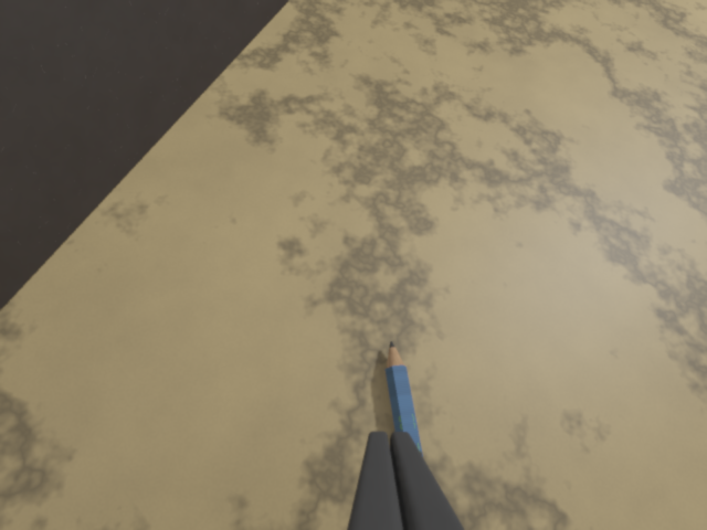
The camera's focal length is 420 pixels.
How far must the end effector travel sideways and vertically to aim directly at the point at [282, 488] in centimeters? Roughly is fine. Spell it out. Left by three centimetres / down by three centimetres
Which horizontal and vertical shift centers the end effector on the point at [483, 290] in centimeters? Roughly is fine. Spell it out. Right by five centimetres / up by three centimetres
Can you tell me how I should move the hand, sideways, vertically and forward or back, to get to the point at [270, 166] in centimeters? Roughly is fine. Spell it out. Left by five centimetres / up by nine centimetres / forward by eleven centimetres
How deep is the point at [282, 488] relative to the fingertips, in the gripper's pointing direction in centimeters? Roughly is fine. Spell it out. Three centimetres
Say the depth of the pencil. (Unit: centimeters) Roughly is fine. Spell it out. Fifteen centimetres
